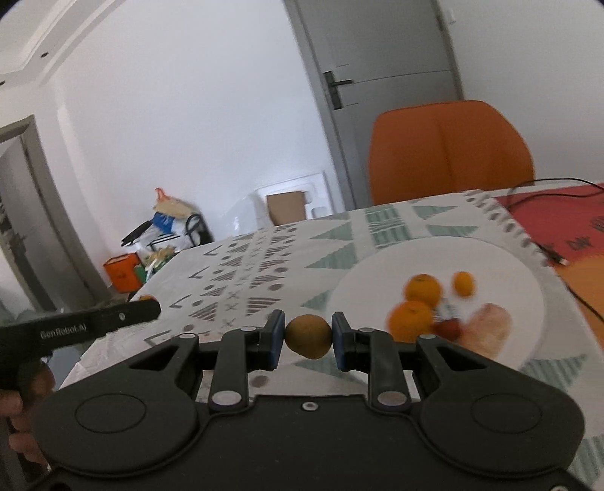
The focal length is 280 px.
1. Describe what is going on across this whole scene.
A black gripper holds a small round brown object between its jaws in front of a table inside a room with white walls. Various fruit-like items sit further back on the table, and a hand holding a black device shows at the left edge. A chair and a closed grey door are in the background.
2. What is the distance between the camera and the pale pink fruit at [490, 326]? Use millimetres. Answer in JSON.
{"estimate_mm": 198}
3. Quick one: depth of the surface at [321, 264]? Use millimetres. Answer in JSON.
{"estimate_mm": 400}
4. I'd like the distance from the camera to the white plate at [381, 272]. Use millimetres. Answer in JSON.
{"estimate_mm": 304}
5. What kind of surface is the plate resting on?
A table with a patterned cloth
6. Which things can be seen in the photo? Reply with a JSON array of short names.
["black gripper", "round brown fruit", "white plate", "orange fruits", "small red fruit", "pale pink fruit", "patterned tablecloth", "orange chair", "grey door", "black cable", "hand holding a black device", "pile of bags and items"]
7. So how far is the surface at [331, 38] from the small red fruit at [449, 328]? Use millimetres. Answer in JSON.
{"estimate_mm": 1670}
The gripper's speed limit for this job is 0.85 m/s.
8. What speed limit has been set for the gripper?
0.85 m/s
